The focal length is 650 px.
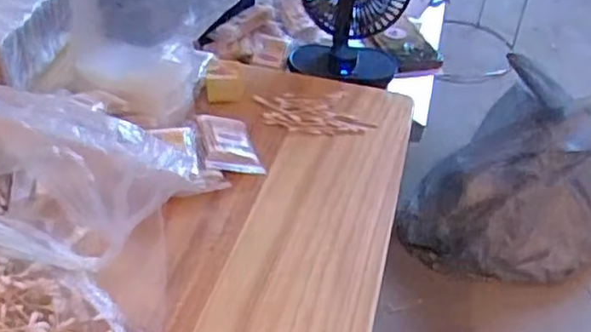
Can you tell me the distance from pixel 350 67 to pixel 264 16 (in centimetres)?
15.3

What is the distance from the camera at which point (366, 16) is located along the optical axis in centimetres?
103.2

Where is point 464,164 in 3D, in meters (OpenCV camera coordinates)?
(0.338, -0.002, 1.337)

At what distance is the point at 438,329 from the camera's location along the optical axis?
119.1 cm

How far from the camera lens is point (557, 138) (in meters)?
1.227

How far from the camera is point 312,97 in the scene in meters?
0.816

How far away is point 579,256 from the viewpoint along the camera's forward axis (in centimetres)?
132.5

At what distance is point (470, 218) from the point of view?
1.268 metres

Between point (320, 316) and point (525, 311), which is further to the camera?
point (525, 311)

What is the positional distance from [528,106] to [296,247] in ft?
2.590

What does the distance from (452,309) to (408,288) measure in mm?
89

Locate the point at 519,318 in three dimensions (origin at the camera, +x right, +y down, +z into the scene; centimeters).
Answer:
(41.5, 28.4, 122.4)

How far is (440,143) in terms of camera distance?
1764mm

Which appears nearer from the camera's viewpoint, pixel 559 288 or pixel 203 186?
pixel 203 186

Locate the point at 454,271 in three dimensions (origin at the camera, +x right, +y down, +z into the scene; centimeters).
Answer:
(31.1, 20.7, 129.4)

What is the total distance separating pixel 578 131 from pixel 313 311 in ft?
2.739

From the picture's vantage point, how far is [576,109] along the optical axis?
1229mm

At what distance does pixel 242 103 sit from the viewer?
30.89 inches

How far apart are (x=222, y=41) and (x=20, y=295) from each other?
521mm

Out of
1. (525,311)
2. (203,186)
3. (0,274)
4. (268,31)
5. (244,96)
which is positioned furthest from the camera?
(525,311)

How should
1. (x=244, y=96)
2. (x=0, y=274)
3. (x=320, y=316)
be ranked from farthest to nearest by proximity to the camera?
(x=244, y=96) → (x=320, y=316) → (x=0, y=274)

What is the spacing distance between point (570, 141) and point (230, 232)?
82.1 centimetres

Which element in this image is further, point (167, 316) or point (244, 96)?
point (244, 96)
